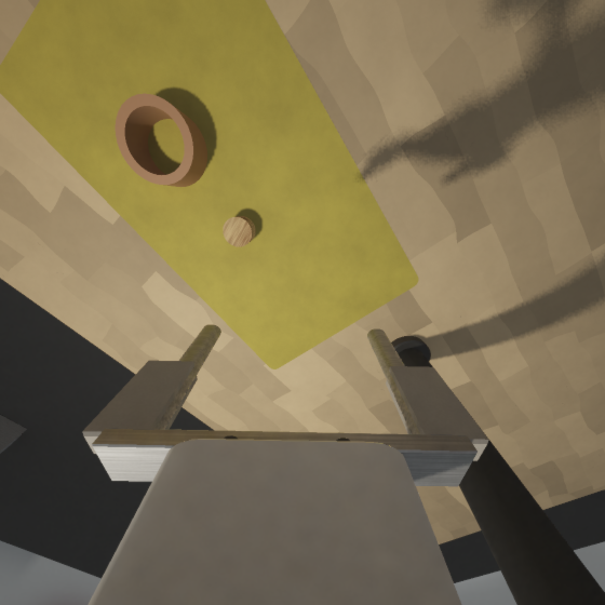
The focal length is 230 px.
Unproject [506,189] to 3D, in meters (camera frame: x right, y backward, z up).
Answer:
(0.323, -0.361, 0.179)

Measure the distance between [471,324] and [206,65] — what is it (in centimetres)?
61.1

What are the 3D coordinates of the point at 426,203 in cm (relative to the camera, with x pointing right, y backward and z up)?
(20.1, -37.0, 16.1)

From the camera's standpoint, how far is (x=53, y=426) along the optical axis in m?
1.721

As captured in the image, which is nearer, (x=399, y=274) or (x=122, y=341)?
(x=399, y=274)

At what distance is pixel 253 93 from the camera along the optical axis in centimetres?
31.5

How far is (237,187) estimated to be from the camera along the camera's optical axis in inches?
14.25

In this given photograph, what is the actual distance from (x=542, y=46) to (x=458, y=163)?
0.149 meters

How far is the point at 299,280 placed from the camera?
0.423m

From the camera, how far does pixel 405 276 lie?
41.8 centimetres

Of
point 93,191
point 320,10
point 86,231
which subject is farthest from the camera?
point 86,231

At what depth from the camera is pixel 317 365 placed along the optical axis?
0.502 m

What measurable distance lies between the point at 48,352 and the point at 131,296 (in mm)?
1675

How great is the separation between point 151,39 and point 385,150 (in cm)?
34.1

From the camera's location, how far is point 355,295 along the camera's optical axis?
0.434 meters

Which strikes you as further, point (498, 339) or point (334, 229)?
point (498, 339)

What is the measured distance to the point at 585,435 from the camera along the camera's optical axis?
58.6 cm

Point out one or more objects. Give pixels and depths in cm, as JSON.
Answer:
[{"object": "cylinder", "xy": [239, 231], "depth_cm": 35.8}]
